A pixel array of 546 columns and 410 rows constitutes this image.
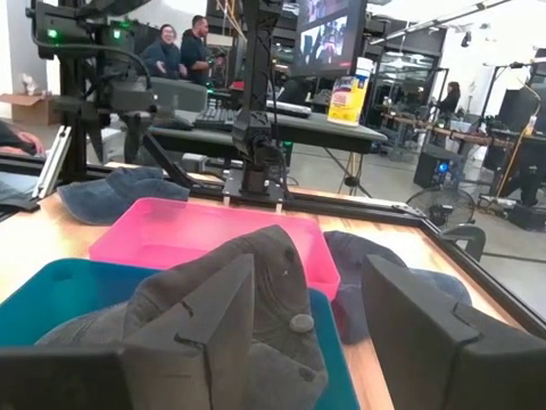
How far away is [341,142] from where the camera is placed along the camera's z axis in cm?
107.4

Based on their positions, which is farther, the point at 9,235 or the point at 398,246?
the point at 398,246

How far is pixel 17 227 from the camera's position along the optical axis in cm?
54.0

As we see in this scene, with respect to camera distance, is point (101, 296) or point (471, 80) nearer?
point (101, 296)

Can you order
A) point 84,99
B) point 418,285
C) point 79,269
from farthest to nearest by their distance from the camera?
point 84,99
point 79,269
point 418,285

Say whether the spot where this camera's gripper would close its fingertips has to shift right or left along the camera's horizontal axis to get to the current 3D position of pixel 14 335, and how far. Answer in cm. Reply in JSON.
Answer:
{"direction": "left", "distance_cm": 21.1}

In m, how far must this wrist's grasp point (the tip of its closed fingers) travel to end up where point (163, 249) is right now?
0.46

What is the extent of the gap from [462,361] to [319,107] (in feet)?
4.39

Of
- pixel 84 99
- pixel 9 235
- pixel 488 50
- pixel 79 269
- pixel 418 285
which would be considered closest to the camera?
pixel 418 285

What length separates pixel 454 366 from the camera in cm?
6.2

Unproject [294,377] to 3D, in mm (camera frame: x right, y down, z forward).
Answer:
(11, 91, 194)

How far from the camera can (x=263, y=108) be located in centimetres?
69.6

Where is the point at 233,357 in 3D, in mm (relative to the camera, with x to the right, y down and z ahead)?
(-8, 32, 77)

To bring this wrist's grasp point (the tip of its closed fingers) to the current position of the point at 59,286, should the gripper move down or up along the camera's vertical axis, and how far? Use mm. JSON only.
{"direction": "down", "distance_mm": 56}

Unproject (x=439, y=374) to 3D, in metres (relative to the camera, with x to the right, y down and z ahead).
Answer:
(0.031, 0.031, 0.066)

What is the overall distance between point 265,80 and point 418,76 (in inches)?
185.83

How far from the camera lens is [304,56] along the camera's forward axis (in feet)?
4.26

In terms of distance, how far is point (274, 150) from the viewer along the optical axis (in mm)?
732

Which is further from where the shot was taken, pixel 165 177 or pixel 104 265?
pixel 165 177

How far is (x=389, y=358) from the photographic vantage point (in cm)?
8.6

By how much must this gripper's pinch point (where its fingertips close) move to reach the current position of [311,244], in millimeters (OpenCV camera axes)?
(41, 35, 401)

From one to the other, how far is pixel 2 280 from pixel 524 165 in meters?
4.32

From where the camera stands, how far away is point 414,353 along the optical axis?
0.07 metres

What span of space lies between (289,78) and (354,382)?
1265 millimetres

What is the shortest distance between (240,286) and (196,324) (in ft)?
0.06

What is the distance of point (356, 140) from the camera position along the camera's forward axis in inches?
42.05

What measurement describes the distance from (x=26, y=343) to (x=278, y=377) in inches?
8.82
